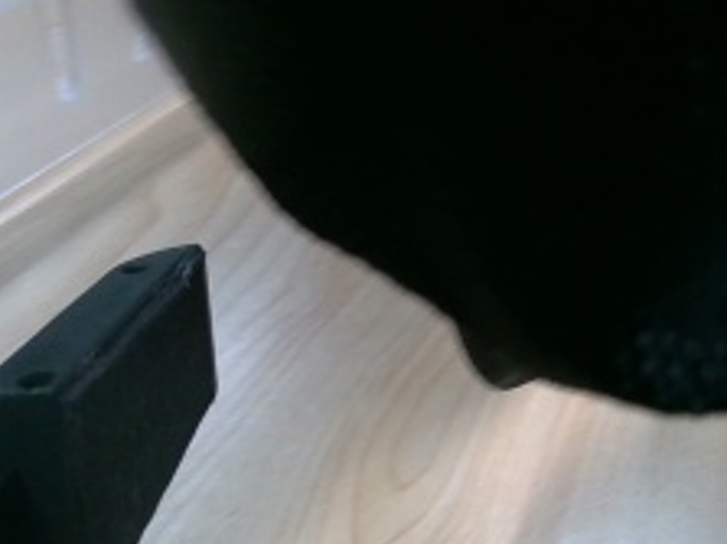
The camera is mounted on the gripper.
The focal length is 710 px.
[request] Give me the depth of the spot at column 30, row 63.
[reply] It's about 22.8 centimetres away.
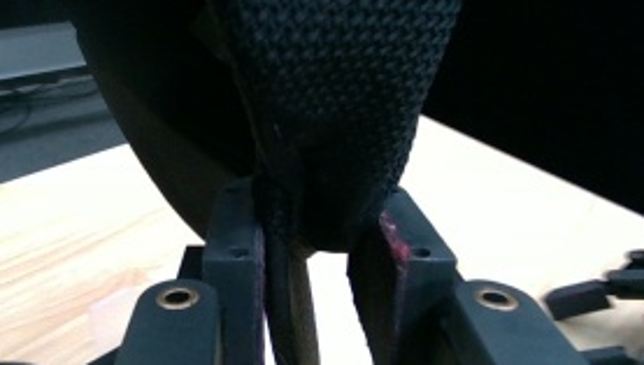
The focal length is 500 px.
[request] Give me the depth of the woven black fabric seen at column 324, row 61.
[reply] It's about 6.6 centimetres away.
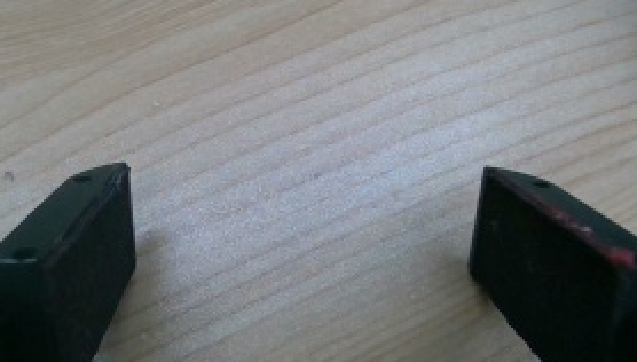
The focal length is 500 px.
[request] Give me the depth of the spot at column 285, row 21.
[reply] It's about 13.8 centimetres away.
